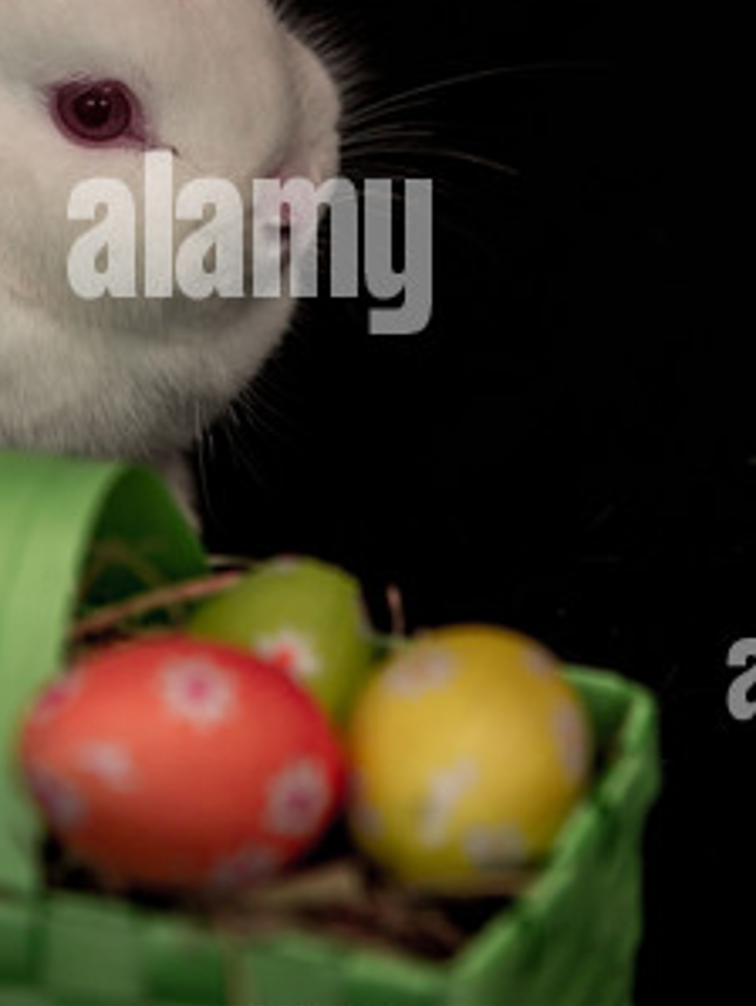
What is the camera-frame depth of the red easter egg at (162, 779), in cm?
78.2
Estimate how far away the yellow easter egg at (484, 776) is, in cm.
80.0
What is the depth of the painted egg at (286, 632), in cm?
84.3
